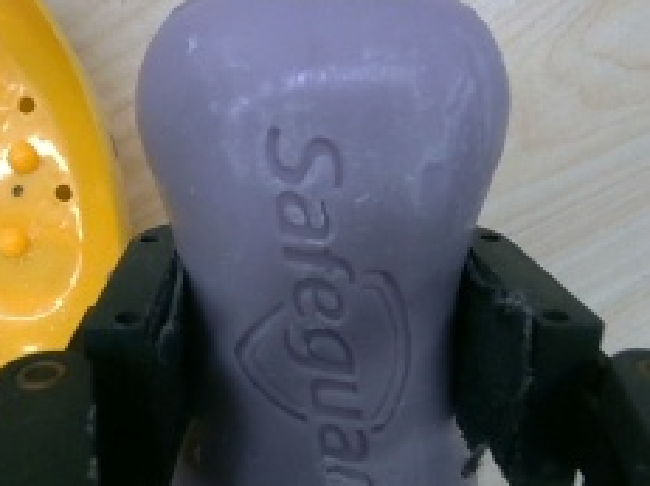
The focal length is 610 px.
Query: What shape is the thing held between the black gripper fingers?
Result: It has a rounded top end and narrows toward the middle, like an hourglass.
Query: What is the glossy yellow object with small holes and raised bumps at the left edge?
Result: It looks like a yellow plastic soap dish.
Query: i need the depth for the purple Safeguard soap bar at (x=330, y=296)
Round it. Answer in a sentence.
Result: The distance between the lens and the purple Safeguard soap bar at (x=330, y=296) is 3 inches.
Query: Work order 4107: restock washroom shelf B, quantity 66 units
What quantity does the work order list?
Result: 66 units
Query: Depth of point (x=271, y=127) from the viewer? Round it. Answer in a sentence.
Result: From the lens, point (x=271, y=127) is about 3 inches away.
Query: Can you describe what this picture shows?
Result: A black gripper holds a purple bar of Safeguard soap above a light wood-grain surface, with part of a yellow plastic dish at the left.
